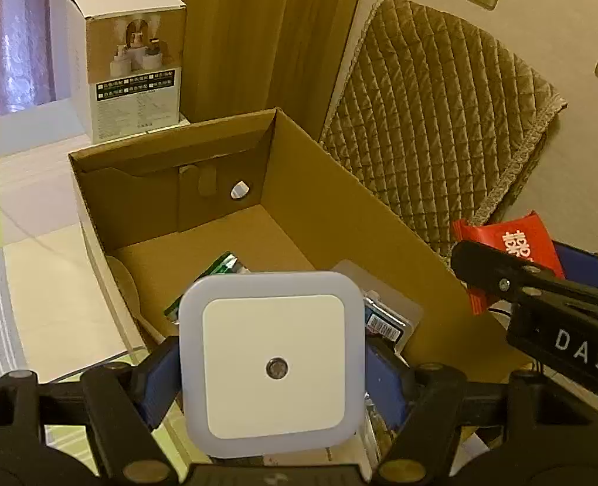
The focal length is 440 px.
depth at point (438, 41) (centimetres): 70.2
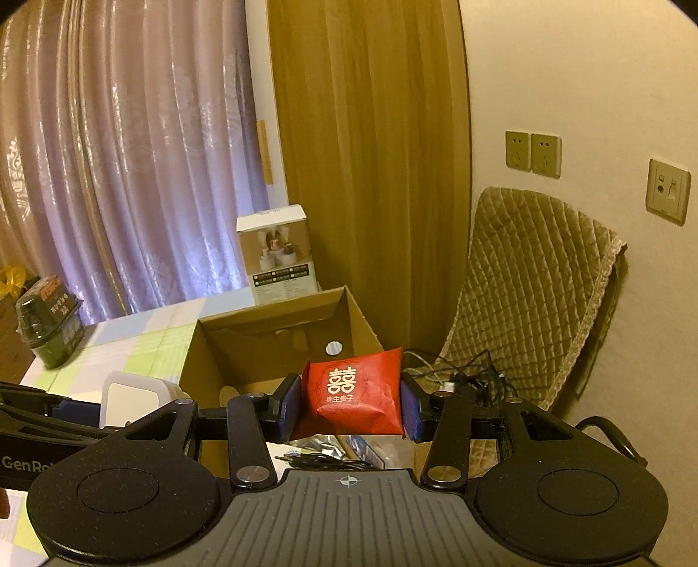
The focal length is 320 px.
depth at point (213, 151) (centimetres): 129.0
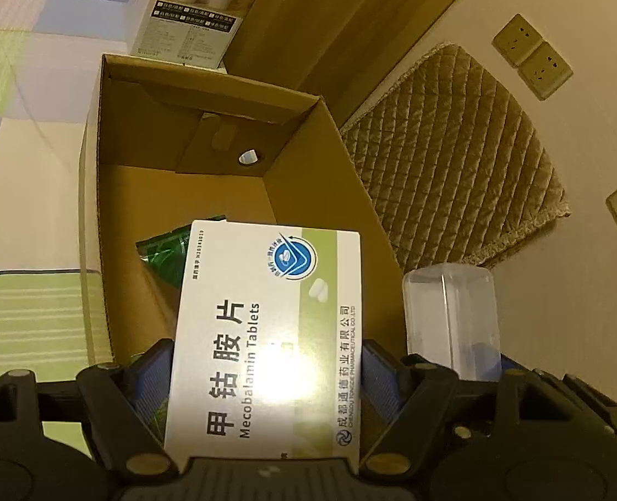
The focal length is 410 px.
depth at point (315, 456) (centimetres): 13.0
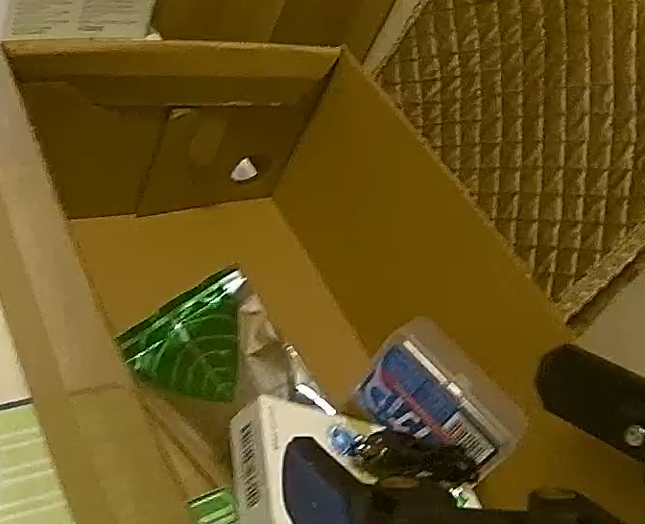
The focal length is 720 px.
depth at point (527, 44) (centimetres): 78.9
